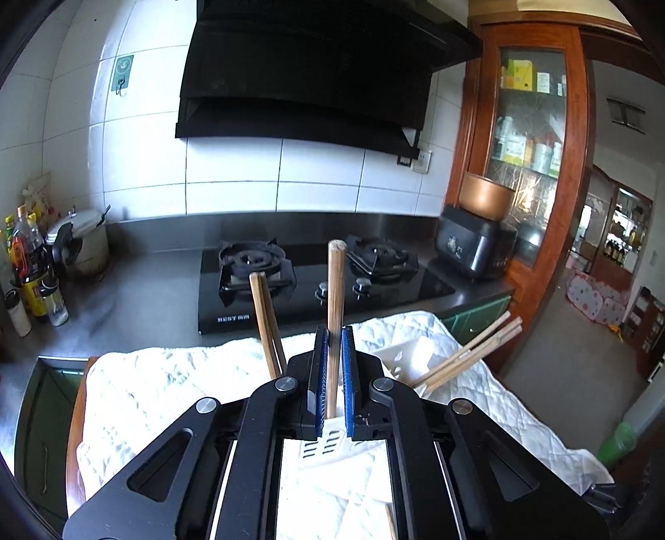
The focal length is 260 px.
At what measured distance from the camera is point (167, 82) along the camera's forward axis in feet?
1.706

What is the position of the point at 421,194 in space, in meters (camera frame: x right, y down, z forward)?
(0.407, -0.354, 1.141)

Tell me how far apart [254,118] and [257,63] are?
0.184 metres

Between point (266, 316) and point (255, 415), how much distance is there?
0.137 meters

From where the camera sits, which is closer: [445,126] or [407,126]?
[407,126]

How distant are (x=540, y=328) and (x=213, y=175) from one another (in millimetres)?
1909

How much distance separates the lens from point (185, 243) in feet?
2.557

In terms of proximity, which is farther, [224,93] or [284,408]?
[224,93]

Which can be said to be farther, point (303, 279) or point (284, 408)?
point (303, 279)

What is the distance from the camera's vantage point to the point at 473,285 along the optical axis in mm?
846

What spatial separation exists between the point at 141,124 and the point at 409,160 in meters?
1.068

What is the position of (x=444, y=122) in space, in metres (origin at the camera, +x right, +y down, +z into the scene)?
(0.520, -0.701, 1.003)

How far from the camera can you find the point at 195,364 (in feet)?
1.196

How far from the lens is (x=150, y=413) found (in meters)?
0.255

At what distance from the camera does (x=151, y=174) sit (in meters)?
0.644

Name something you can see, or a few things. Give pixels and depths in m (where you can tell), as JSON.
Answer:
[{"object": "wooden glass cabinet", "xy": [528, 124]}, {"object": "black rice cooker", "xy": [474, 245], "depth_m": 0.826}, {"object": "black gas stove", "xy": [324, 273]}, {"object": "holder", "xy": [328, 440], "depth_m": 0.212}]

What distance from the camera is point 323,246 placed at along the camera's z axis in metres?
0.959

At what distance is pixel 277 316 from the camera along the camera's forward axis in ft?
1.820
